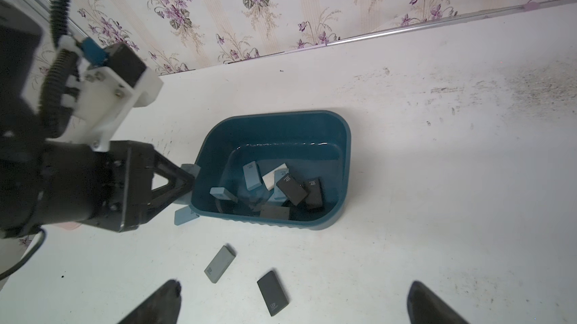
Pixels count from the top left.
Query: How far should you strafe to line up with the grey eraser at 225,256?
A: 4 in left B: 4 in right
Result: A: 4 in left
Query: Relative to the TCP, is the black eraser at 315,200 off to the right?
A: No B: Yes
Result: B: Yes
Query: Up or down in the image to point at the dark eraser at 274,297?
A: down B: up
Result: A: down
Query: Check: the dark eraser at 274,297 lies to the left of the end effector?
A: Yes B: No
Result: A: Yes
Query: In the direction the gripper is pointing, how far off is the black eraser at 315,200?
A: 8 in B: 36 in C: 18 in
Result: A: 8 in
Query: Measured only along the gripper's pointing direction, how far away from the fingertips is the dark eraser at 274,297?
A: 5 in B: 10 in C: 1 in D: 3 in
Result: A: 5 in
